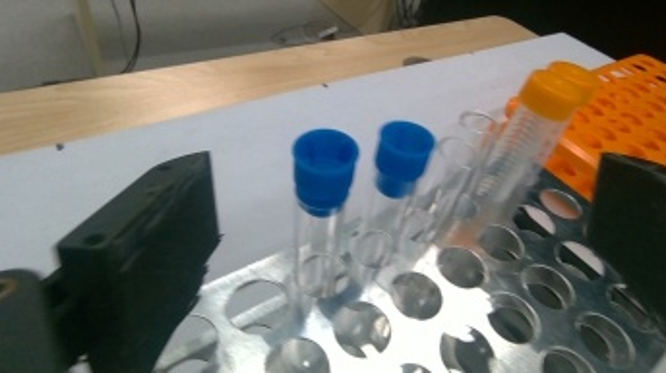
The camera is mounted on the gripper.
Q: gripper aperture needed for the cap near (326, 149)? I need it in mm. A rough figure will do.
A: 14 mm
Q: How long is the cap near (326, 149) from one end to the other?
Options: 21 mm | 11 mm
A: 21 mm
